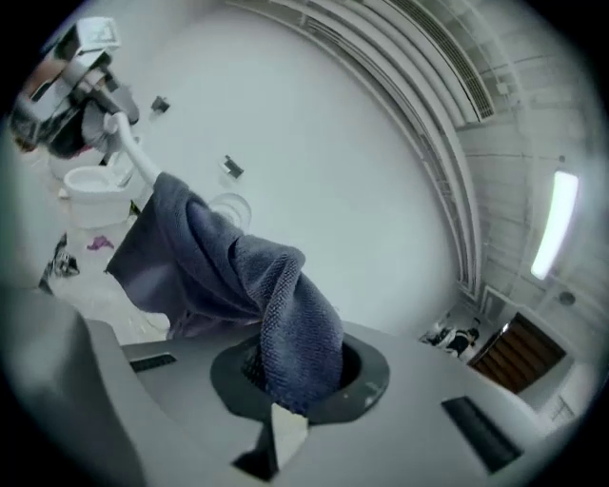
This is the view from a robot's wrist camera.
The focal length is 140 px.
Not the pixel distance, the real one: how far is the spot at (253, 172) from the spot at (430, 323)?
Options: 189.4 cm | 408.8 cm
408.8 cm
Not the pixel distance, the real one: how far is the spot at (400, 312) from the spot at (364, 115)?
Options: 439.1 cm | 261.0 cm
261.0 cm
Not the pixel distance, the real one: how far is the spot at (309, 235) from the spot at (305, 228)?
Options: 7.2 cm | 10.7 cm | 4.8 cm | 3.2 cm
7.2 cm
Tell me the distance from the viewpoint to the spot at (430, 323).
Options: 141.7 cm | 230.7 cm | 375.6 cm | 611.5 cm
230.7 cm
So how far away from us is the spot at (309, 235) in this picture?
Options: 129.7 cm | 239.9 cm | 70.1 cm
129.7 cm
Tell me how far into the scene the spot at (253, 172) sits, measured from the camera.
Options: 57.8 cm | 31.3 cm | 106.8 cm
106.8 cm
